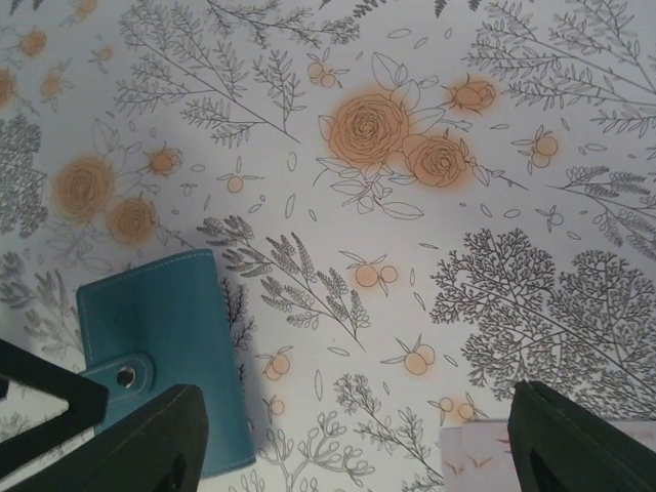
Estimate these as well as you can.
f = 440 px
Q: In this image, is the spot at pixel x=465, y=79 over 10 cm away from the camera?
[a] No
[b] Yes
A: b
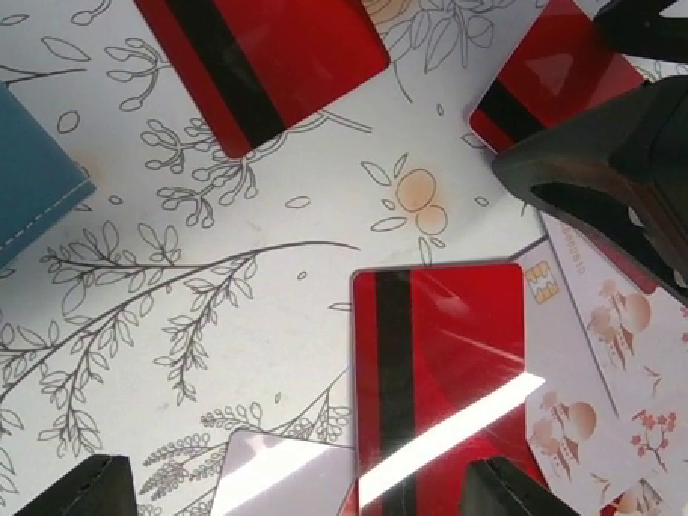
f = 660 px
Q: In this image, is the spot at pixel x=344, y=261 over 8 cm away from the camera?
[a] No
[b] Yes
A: b
